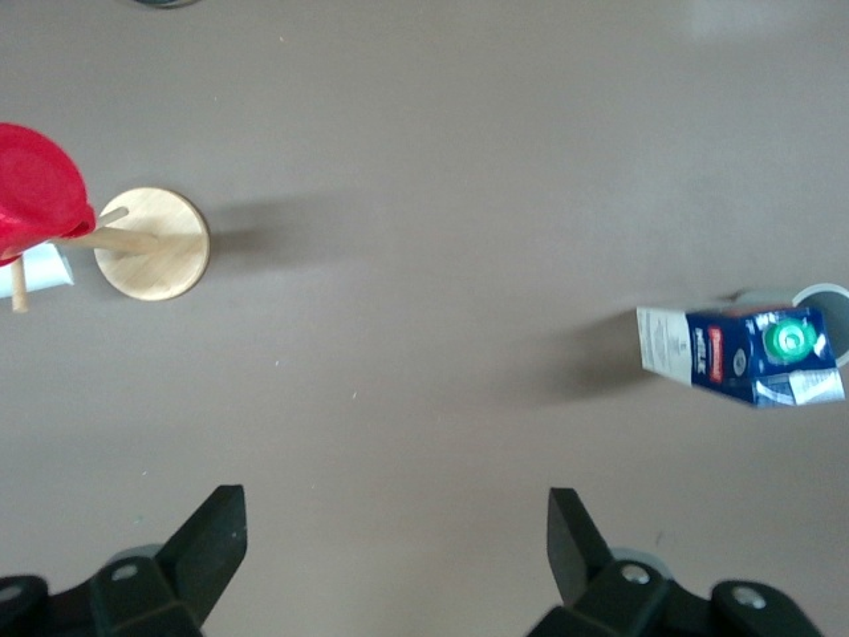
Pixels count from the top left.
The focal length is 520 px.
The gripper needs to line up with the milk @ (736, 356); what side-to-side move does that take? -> 26.3 cm right
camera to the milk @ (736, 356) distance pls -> 41.9 cm
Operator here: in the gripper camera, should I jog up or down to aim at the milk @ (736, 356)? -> up
